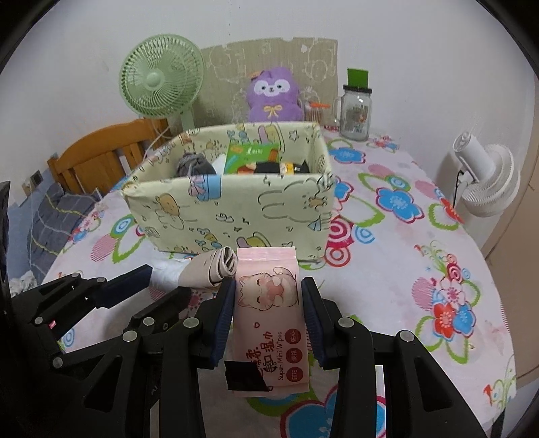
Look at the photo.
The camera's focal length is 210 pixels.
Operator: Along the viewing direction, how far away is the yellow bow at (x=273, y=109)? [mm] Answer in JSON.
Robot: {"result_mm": 439}
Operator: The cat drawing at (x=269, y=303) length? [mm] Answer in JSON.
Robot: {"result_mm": 33}
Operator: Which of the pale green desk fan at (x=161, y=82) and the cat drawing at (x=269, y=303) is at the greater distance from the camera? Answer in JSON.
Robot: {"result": "pale green desk fan"}
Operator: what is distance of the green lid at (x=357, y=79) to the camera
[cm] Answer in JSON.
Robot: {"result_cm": 35}
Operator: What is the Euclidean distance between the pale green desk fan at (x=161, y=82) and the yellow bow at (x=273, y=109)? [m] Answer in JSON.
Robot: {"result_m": 0.27}
